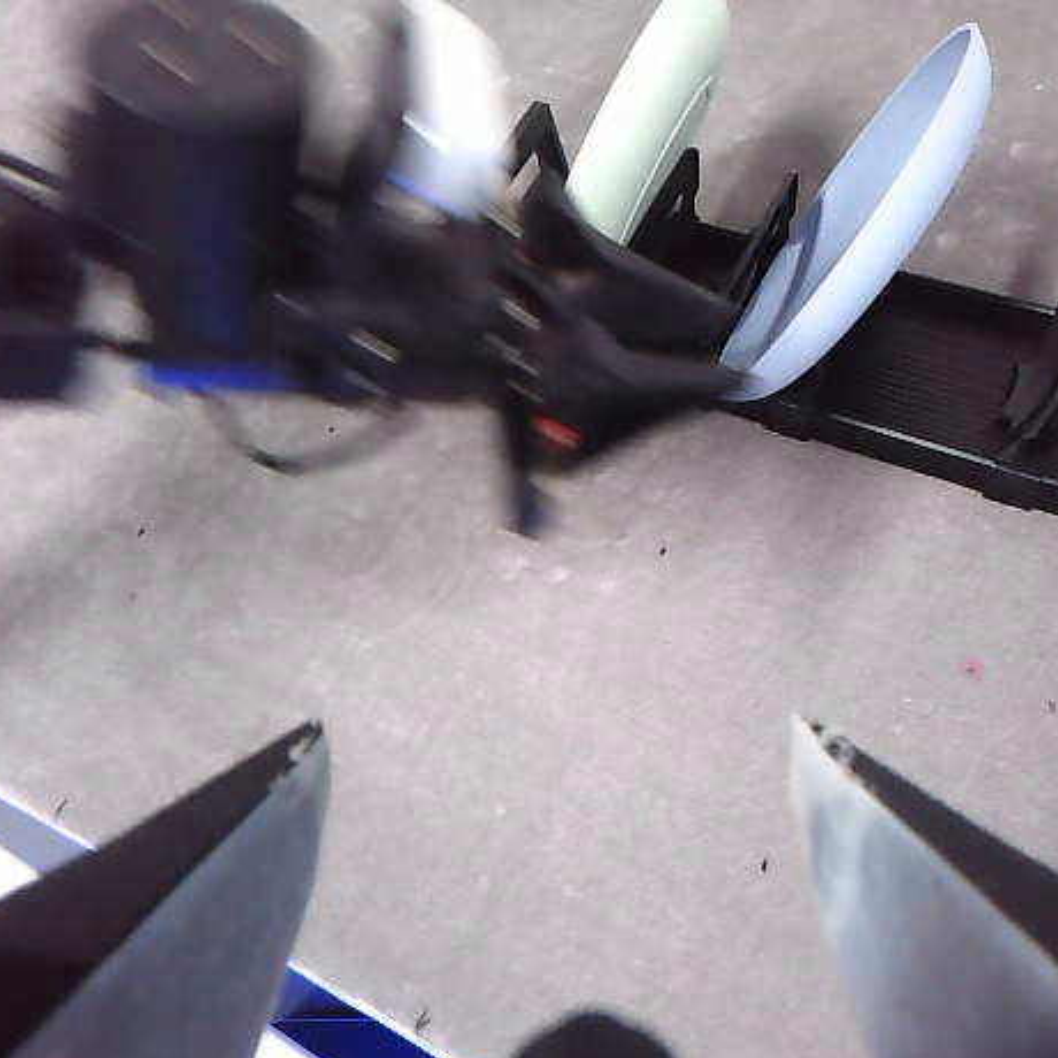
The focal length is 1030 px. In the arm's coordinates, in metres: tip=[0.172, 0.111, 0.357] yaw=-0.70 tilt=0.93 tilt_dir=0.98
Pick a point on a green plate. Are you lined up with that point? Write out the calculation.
Green plate: pixel (665, 95)
Where the gripper would land if it went straight down: (686, 1050)
Error right in the picture ≈ 0.013 m (measured parallel to the ground, though from here the point appears left of the landing spot)
Error up in the picture ≈ 0.351 m
Picture right, in the arm's axes = (cos(yaw), sin(yaw)) = (cos(-0.70), sin(-0.70)) = (0.765, -0.644)
Picture up, in the arm's axes = (-sin(yaw), cos(yaw)) = (0.644, 0.765)
Move = error right × picture right + error up × picture up = 0.013 × (0.765, -0.644) + 0.351 × (0.644, 0.765) = (0.236, 0.260) m
New position = tip + move = (0.172, 0.111) + (0.236, 0.260) = (0.408, 0.371) m
Length of the move = √(0.236² + 0.260²) = 0.351 m
Lined up (within 0.02 m)? 0.351 ≥ 0.02, so no
